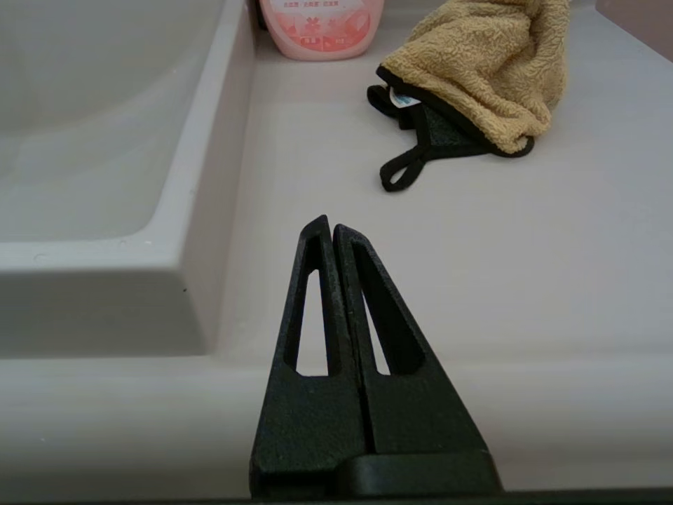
<question>If you measured from the camera, would the spot at pixel (621, 236) or the spot at pixel (76, 41) be closer?</question>
<answer>the spot at pixel (621, 236)</answer>
<question>Is it the spot at pixel (625, 224) or the spot at pixel (191, 222) that's closer to the camera?</question>
<answer>the spot at pixel (191, 222)</answer>
<question>Distance, the spot at pixel (419, 26) to the spot at pixel (625, 224)?</question>
<answer>18.9 centimetres</answer>
<question>Can you tell how far the spot at pixel (467, 239) is from the camera?</question>
<answer>26.4 centimetres</answer>
<question>what depth is the spot at pixel (307, 178) at</question>
<answer>29.9 centimetres</answer>
<question>depth of the spot at pixel (419, 26)</question>
<answer>32.7 centimetres</answer>
